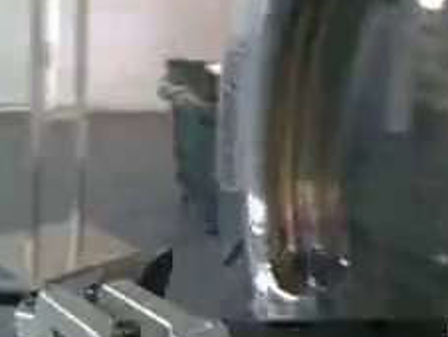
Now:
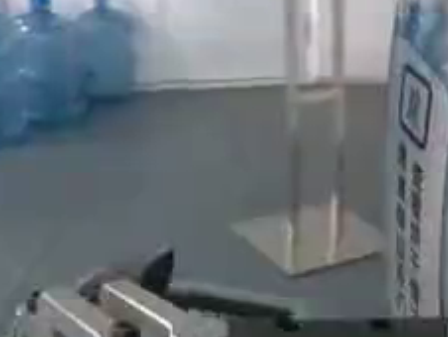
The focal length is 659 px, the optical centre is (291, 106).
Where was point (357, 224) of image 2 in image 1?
[98, 237]
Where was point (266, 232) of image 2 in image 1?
[4, 248]
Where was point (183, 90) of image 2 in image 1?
out of view
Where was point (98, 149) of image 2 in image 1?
out of view
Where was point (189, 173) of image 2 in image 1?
out of view
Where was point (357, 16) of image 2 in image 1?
[99, 46]
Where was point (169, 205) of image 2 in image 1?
out of view
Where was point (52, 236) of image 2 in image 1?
out of view
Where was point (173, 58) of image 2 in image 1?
out of view
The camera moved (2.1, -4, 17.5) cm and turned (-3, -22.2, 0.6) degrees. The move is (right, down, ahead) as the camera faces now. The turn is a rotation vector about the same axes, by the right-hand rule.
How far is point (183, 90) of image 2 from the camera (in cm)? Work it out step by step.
Match in image 1: out of view, so can't triangulate
Depth ≈ 337.6 cm
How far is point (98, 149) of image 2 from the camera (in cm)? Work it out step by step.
Match in image 1: out of view, so can't triangulate
Depth ≈ 235.2 cm
